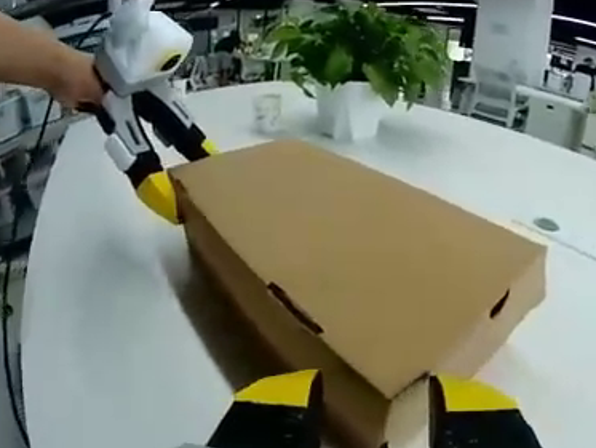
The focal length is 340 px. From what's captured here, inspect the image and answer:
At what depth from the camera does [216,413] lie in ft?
0.625

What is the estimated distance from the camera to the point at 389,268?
0.162 meters

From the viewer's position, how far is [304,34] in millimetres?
604

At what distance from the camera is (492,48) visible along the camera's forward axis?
3953mm

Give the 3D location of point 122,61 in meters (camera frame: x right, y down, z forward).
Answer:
(-0.151, -0.126, 0.226)

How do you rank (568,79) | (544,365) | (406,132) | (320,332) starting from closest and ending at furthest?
(320,332) → (544,365) → (406,132) → (568,79)

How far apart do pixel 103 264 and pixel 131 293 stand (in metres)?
0.074

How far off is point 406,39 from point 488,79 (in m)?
2.943

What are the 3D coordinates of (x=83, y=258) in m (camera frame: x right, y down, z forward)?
(-0.260, 0.041, 0.344)

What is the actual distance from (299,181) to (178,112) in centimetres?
17.0

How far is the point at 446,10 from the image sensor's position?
468.1cm

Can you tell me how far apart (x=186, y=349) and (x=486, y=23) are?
561.4 cm

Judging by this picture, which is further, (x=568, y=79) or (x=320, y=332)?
(x=568, y=79)

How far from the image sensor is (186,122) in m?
0.330

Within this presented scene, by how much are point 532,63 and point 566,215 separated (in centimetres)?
505.9

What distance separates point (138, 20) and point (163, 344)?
25.4 cm

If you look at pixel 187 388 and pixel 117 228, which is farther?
pixel 117 228

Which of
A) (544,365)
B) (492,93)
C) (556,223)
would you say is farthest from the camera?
(492,93)

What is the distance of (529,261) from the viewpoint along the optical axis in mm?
152

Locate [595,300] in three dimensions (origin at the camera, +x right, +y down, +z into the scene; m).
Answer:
(0.291, 0.081, 0.235)

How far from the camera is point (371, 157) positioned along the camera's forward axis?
597 millimetres

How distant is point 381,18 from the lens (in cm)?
55.1

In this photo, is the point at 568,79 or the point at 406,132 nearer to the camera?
the point at 406,132
